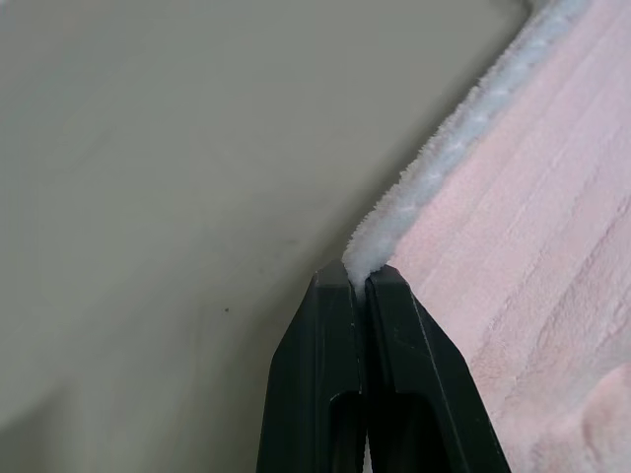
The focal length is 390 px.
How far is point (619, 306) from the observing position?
104mm

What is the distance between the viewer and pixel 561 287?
109mm

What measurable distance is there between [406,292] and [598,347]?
0.065 metres

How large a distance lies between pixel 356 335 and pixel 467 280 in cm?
5.6

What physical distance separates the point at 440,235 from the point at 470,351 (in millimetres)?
33

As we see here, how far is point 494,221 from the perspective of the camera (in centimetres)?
11.7

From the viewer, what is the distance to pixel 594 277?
0.109 m

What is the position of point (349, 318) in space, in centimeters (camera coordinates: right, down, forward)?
(0.6, 1.4, 6.9)

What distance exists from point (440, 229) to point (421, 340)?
53 millimetres

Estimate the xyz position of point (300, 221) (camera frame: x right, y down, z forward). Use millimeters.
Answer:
(-7, -8, 181)

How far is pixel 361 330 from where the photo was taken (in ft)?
0.256

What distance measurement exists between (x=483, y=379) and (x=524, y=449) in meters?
0.018

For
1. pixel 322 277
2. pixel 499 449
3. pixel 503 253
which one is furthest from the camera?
pixel 503 253

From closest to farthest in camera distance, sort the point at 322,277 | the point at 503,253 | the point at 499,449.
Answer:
the point at 499,449 < the point at 322,277 < the point at 503,253

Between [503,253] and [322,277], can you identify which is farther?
[503,253]

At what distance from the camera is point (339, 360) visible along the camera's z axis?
62 millimetres

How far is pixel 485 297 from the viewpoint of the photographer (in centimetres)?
10.8

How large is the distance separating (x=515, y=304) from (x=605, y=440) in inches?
1.47

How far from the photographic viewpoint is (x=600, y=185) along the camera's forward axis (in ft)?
0.399

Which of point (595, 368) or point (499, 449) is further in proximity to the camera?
point (595, 368)

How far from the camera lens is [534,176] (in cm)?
12.3

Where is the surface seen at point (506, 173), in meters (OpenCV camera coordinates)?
(0.060, -0.020, 0.123)

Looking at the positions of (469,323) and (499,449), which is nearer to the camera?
(499,449)
